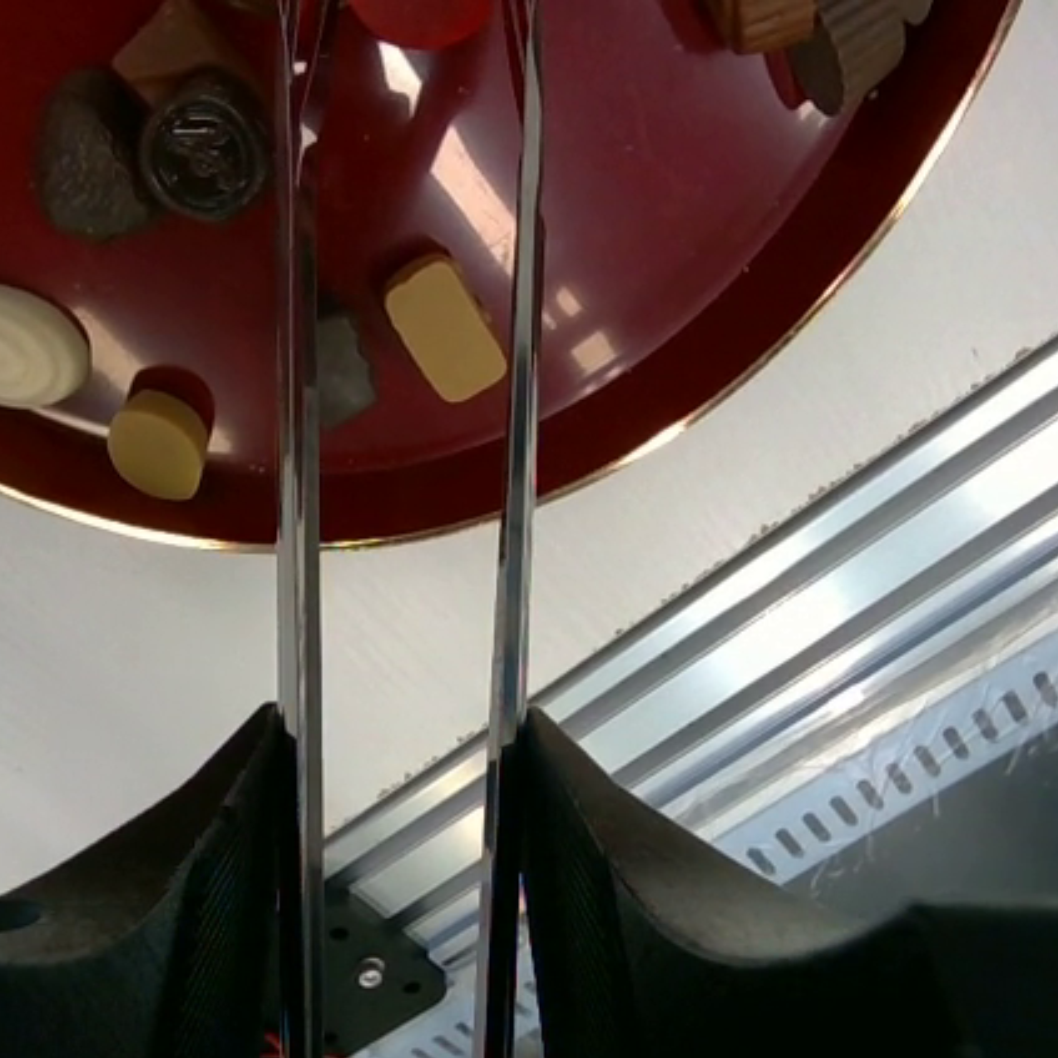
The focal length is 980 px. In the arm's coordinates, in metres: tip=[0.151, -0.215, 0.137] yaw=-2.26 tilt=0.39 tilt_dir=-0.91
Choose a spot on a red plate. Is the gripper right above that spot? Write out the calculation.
Red plate: at (709, 210)
Spot straight below the gripper: (361, 453)
Error right in the image ≈ 0.085 m
Error up in the image ≈ 0.059 m
Image right, in the arm's axes = (cos(yaw), sin(yaw)) = (cos(-2.26), sin(-2.26)) = (-0.636, -0.772)
Image up, in the arm's axes = (-sin(yaw), cos(yaw)) = (0.772, -0.636)
Move = error right × image right + error up × image up = 0.085 × (-0.636, -0.772) + 0.059 × (0.772, -0.636) = (-0.009, -0.103) m
Target = tip + move = (0.151, -0.215) + (-0.009, -0.103) = (0.142, -0.318) m
Distance to move = √((-0.009)² + (-0.103)²) = 0.103 m
Lined up (within 0.02 m)? 0.103 ≥ 0.02, so no
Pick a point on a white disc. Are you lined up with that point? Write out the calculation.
White disc: at (1, 343)
Spot straight below the gripper: (361, 453)
Error right in the image ≈ -0.082 m
Error up in the image ≈ 0.033 m
Image right, in the arm's axes = (cos(yaw), sin(yaw)) = (cos(-2.26), sin(-2.26)) = (-0.636, -0.772)
Image up, in the arm's axes = (-sin(yaw), cos(yaw)) = (0.772, -0.636)
Move = error right × image right + error up × image up = -0.082 × (-0.636, -0.772) + 0.033 × (0.772, -0.636) = (0.078, 0.042) m
Target = tip + move = (0.151, -0.215) + (0.078, 0.042) = (0.229, -0.173) m
Distance to move = √(0.078² + 0.042²) = 0.089 m
Lined up (within 0.02 m)? 0.089 ≥ 0.02, so no
